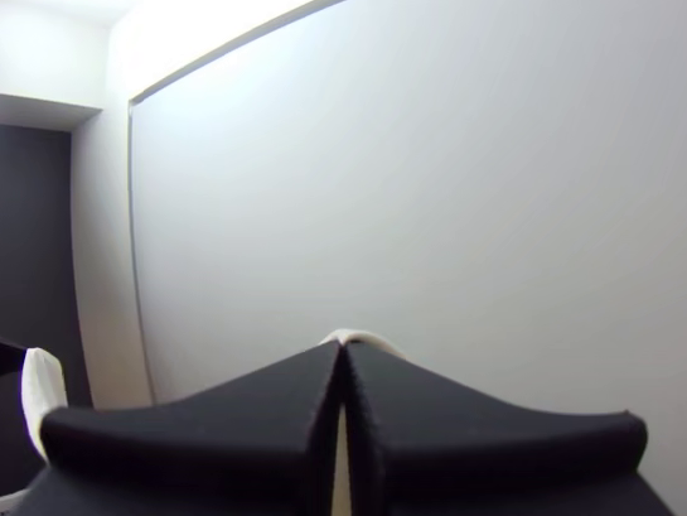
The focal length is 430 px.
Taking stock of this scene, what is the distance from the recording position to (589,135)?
2.067ft

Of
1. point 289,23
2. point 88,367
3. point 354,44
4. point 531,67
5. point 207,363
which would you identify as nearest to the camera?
point 531,67

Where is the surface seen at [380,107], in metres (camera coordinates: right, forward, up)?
(0.073, 0.831, 0.300)

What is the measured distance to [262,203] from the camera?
1.000 metres

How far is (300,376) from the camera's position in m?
0.074

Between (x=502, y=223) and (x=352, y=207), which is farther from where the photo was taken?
(x=352, y=207)

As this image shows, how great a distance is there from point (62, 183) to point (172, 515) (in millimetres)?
1960

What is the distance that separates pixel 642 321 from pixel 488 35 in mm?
584

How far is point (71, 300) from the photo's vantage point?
1.588 m

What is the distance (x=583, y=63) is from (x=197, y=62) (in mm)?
989

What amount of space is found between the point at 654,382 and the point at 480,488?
0.792m

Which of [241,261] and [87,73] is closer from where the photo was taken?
[241,261]

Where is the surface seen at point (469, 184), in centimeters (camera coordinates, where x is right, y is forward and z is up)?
(22.8, 75.2, 13.1)

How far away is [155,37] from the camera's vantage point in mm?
1216

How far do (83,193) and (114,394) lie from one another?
814 mm

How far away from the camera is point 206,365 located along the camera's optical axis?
1155mm

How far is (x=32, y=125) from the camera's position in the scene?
140.5 centimetres

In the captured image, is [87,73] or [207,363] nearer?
[207,363]

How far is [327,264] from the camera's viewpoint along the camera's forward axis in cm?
92.1

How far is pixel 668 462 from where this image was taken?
1.871 ft

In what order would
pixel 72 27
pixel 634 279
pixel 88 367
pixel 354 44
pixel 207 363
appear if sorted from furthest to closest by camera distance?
pixel 88 367 → pixel 72 27 → pixel 207 363 → pixel 354 44 → pixel 634 279

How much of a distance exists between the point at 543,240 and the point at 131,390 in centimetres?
143.8

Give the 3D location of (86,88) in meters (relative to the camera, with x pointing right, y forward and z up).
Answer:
(-0.998, 1.367, 0.640)
